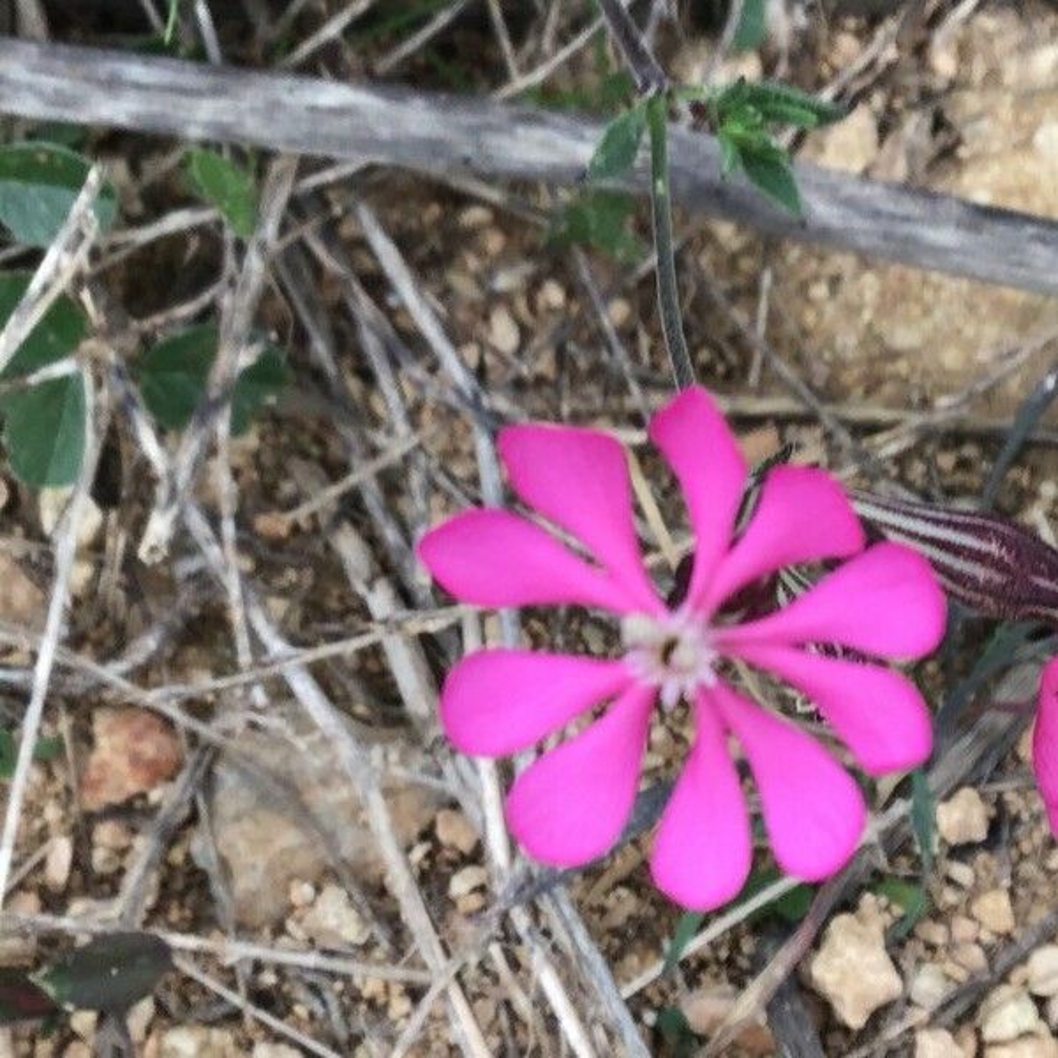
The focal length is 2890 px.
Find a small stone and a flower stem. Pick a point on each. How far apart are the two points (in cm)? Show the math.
Small stone: pixel (284, 831), depth: about 16.7 cm
Flower stem: pixel (665, 244), depth: about 14.7 cm
Gap in the image plane: about 3.8 cm
Depth gap = 16.7 - 14.7 = 2.0 cm
Straight-line distance = sqrt(gap in the image plane^2 + depth gap^2) = sqrt(3.8^2 + 2.0^2) = 4.3 cm
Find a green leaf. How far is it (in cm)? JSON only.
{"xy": [191, 374], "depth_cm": 16.6}
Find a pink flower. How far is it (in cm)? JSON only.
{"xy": [685, 653], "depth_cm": 14.5}
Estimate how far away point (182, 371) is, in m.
0.166
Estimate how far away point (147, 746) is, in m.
0.167
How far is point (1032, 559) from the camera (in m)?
0.153
